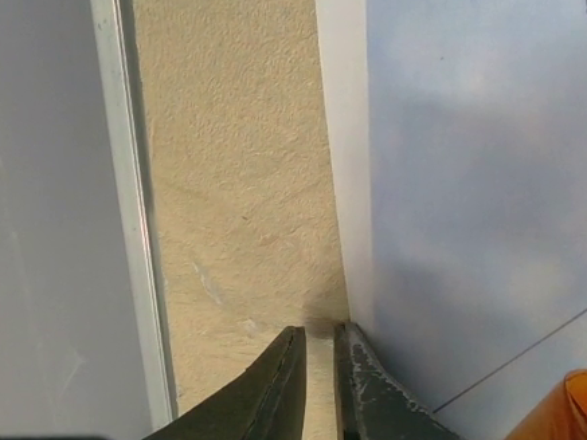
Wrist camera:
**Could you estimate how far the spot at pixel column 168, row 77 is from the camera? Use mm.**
Its depth is about 146 mm.

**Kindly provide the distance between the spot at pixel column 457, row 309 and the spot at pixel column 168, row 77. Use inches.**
Estimated: 3.5 in.

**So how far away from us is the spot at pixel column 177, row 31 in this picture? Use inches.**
It's 5.5 in away.

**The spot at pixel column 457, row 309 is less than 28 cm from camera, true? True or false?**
True

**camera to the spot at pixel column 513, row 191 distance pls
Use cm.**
Roughly 11.2 cm.

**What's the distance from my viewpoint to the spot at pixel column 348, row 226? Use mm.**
Around 137 mm.

